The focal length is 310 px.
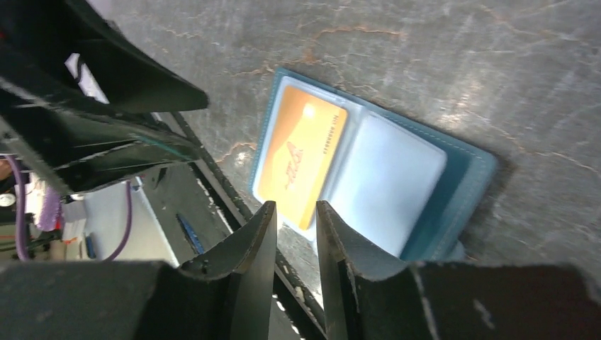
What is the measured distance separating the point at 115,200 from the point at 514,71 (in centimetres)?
60.4

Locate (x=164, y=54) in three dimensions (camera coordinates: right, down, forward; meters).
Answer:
(-0.166, -0.144, 0.374)

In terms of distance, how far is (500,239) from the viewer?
0.14m

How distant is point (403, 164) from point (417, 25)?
72 mm

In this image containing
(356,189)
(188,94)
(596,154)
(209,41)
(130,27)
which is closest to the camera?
(596,154)

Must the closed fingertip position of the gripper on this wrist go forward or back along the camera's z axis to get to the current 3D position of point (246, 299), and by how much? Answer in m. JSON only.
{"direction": "back", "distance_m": 0.086}

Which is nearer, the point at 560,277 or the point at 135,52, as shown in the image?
the point at 560,277

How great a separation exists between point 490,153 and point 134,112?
242 mm

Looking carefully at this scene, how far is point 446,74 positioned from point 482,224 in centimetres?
7.3

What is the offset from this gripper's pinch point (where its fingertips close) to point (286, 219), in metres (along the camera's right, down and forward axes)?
(-0.008, 0.017, 0.068)

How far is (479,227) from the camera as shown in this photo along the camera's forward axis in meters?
0.14

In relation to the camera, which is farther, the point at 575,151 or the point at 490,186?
the point at 490,186

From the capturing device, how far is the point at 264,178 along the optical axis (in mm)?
231

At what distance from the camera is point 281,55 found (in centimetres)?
22.8

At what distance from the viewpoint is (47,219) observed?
784mm

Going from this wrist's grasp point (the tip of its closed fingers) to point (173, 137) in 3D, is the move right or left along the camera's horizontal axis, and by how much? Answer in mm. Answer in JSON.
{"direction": "left", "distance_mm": 76}

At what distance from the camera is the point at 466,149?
0.14 m

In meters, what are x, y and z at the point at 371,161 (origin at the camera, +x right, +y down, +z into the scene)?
(0.039, -0.005, 0.165)

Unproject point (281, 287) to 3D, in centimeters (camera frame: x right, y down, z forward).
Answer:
(-1.5, 9.6, 25.4)

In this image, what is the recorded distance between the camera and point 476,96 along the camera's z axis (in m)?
0.14

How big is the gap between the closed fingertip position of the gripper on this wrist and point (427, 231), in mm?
66

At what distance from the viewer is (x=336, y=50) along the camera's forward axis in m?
0.19

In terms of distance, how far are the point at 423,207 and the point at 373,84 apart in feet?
0.24

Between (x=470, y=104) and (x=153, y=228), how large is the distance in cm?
40.9

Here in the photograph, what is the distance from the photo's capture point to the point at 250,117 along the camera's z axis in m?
0.26

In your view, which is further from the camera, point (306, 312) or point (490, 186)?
point (306, 312)

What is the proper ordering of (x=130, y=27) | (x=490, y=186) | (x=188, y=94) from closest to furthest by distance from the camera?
(x=490, y=186) → (x=188, y=94) → (x=130, y=27)
